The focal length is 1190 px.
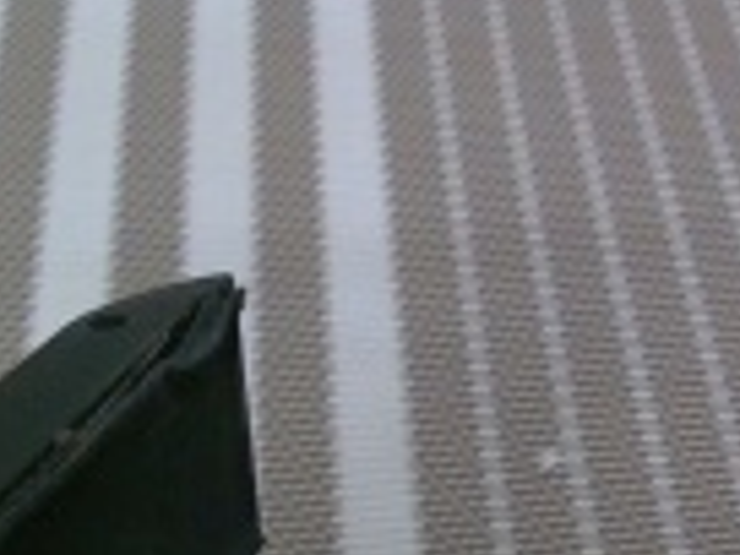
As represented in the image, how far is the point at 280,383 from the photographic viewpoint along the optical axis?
194 millimetres

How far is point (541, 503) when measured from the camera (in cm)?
17.9

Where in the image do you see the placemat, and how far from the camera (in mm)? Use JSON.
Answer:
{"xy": [590, 160], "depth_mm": 218}

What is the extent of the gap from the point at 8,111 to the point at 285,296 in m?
0.06

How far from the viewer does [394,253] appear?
0.681 feet

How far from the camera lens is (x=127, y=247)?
211 mm

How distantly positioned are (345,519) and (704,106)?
107 millimetres

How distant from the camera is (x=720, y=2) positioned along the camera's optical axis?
9.54 inches

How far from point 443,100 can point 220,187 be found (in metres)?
0.04

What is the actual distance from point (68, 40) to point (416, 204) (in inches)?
2.96

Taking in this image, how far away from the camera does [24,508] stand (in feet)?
0.24

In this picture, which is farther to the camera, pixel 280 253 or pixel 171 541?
pixel 280 253

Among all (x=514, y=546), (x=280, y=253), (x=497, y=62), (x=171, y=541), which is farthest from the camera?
(x=497, y=62)

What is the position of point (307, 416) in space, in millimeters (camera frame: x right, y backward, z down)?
(-9, -191, 21)

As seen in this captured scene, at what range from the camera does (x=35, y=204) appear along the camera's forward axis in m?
0.22

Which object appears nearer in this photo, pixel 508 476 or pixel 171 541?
pixel 171 541

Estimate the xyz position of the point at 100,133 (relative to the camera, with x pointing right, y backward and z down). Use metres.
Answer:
(-0.046, -0.226, -0.026)

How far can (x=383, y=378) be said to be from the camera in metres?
0.19
